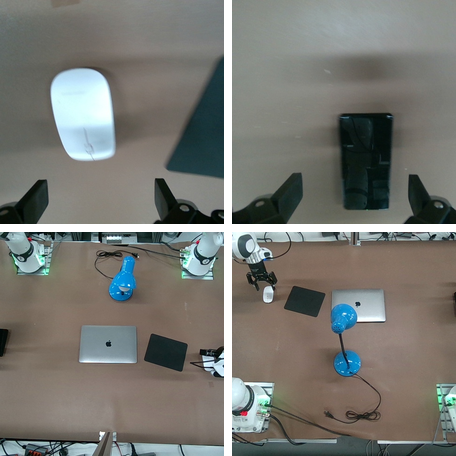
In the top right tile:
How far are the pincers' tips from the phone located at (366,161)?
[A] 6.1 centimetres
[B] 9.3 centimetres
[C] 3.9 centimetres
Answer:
B
